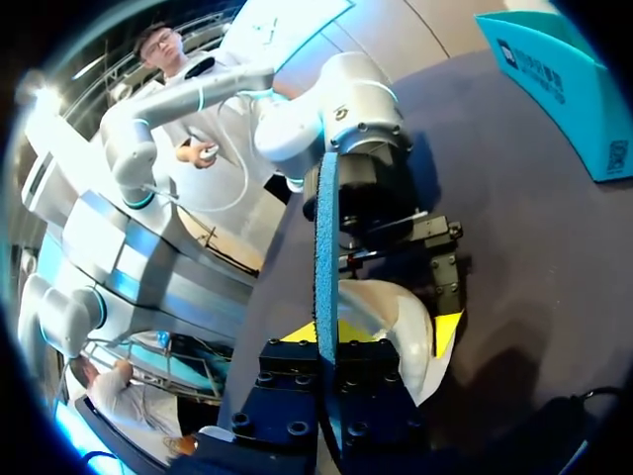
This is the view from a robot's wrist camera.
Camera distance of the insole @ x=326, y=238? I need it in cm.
7.6 cm
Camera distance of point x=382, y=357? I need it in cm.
7.2 cm
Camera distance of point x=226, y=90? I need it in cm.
38.2 cm
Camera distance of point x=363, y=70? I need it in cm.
19.4 cm
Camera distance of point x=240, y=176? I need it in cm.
221.8 cm
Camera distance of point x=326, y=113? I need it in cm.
20.7 cm
